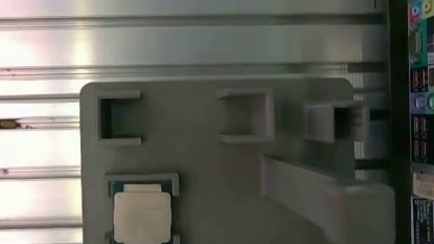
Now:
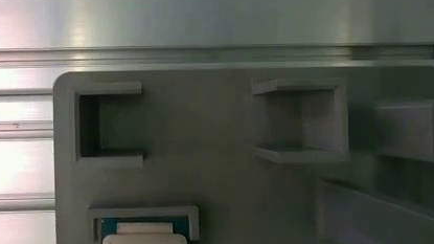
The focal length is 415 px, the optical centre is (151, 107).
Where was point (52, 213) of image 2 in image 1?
[79, 180]
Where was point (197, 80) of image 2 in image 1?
[178, 87]
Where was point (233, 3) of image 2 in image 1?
[204, 34]
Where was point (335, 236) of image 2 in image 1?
[271, 193]
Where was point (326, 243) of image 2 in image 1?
[268, 200]
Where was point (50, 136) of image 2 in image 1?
[77, 127]
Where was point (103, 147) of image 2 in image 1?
[114, 132]
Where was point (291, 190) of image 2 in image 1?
[243, 163]
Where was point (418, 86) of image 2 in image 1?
[333, 92]
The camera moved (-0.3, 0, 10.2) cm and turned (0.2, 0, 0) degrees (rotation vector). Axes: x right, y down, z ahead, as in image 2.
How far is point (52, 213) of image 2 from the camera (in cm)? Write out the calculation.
In image 1: (79, 180)
Lens distortion: small
Corrected for the turn = (79, 180) rotated by (-0.2, 0, 0) degrees = (79, 181)
Disparity in y = 181 - 213 = -32 px
Pixels from centre = 181 - 107 = 74 px
Depth = (focal length * move down - pixels from centre * move ahead) / disparity = (415 * 0 - 74 * 10.2) / (-32) = (0 - 754.8) / (-32) = -754.8 / (-32) = 23.6 cm
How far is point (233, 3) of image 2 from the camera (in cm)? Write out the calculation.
In image 1: (204, 34)
Lens distortion: small
Corrected for the turn = (204, 34) rotated by (-0.2, 0, 0) degrees = (204, 35)
Disparity in y = 35 - 3 = 32 px
Pixels from centre = 35 - 107 = -72 px
Depth = (focal length * move down - pixels from centre * move ahead) / disparity = (415 * 0 - (-72) * 10.2) / 32 = (0 - (-734.4)) / 32 = 734.4 / 32 = 22.9 cm
